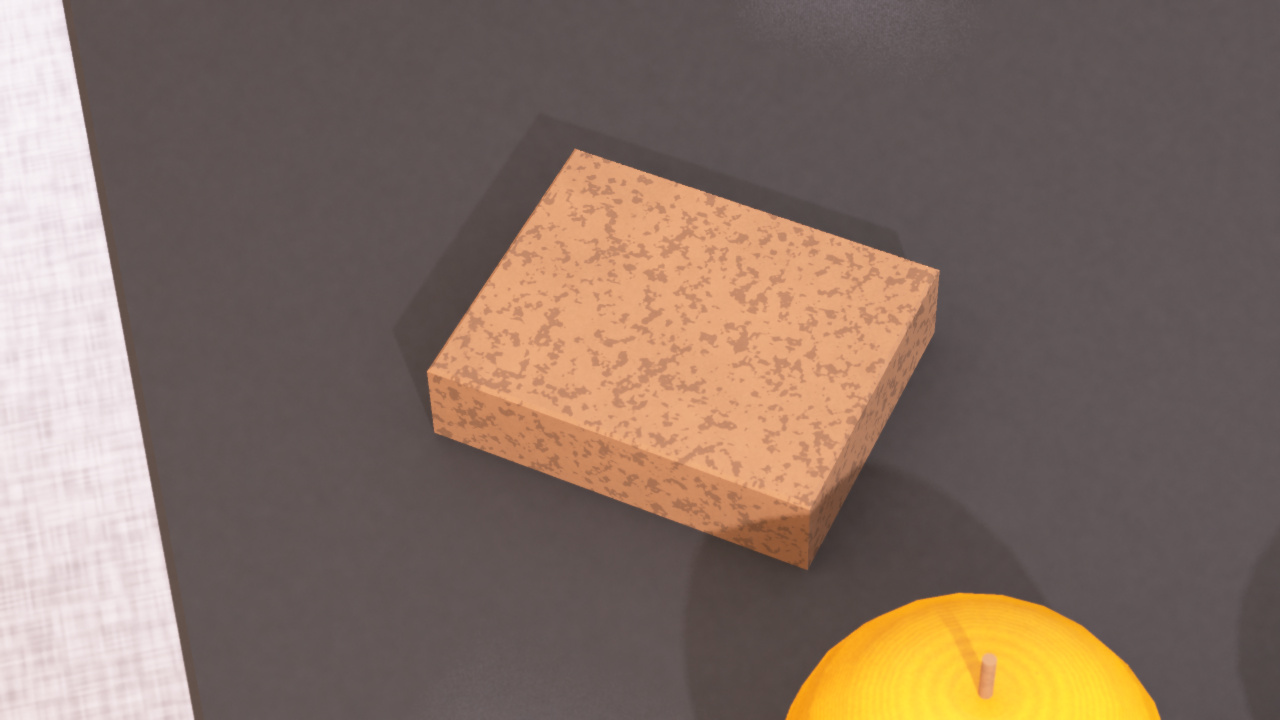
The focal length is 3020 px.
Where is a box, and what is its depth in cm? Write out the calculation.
Pixel: (686, 355)
Edges: (489, 278), (884, 424)
Apparent size = √((884 - 489)² + (424 - 278)²) = 421 px
Actual size ≈ 8.7 cm
Depth = focal length × actual size / apparent size = 3020 × 8.7 / 421 = 62.4 cm
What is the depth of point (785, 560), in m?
0.61
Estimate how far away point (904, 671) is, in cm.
51.5
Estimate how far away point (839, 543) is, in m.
0.61
